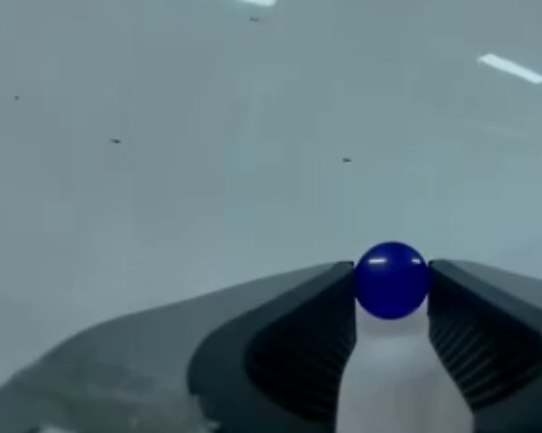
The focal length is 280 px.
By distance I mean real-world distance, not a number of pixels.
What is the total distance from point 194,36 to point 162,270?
12.7cm

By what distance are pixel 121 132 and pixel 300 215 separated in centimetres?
10.6

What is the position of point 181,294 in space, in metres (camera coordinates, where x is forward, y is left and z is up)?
(0.168, 0.048, -0.042)

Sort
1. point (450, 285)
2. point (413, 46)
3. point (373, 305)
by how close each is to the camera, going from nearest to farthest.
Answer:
point (450, 285) < point (373, 305) < point (413, 46)

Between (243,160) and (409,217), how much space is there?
0.099m

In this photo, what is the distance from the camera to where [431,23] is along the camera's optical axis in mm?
136

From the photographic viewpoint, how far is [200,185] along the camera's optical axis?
158 millimetres

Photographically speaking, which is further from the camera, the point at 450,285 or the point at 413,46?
the point at 413,46

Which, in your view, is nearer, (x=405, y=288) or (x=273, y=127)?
(x=405, y=288)

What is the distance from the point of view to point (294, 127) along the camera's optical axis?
0.152 metres

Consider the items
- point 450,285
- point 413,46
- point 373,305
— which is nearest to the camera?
point 450,285

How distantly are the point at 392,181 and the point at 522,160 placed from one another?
0.351ft

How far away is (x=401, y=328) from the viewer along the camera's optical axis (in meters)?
0.167

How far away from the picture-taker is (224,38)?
5.73 inches

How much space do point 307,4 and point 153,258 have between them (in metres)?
0.168

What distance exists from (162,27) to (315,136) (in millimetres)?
110

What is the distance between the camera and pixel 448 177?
0.153m

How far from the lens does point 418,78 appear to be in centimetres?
14.3

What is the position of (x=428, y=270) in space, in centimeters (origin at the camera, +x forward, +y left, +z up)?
(9.6, -5.4, -2.3)

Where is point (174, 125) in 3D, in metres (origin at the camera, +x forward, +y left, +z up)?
(0.154, 0.054, 0.045)

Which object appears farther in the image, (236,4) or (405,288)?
(236,4)

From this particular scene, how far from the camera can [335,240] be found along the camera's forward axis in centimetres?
16.0

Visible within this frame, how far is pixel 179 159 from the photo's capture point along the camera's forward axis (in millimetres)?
157
